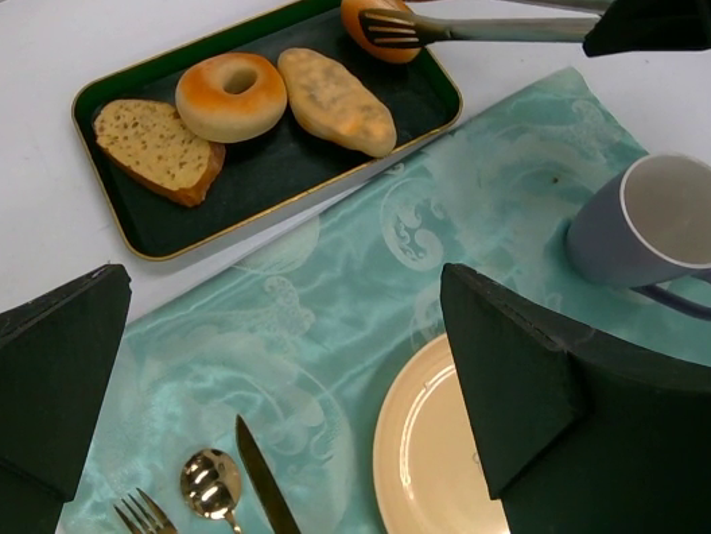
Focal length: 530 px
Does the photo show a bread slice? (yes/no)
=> Yes
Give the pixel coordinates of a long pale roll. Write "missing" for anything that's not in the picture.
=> (334, 100)
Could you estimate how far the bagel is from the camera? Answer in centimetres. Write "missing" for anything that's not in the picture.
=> 42.1 centimeters
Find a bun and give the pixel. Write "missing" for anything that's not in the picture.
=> (353, 10)
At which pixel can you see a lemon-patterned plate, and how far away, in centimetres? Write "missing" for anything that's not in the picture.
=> missing
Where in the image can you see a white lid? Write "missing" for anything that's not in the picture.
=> missing
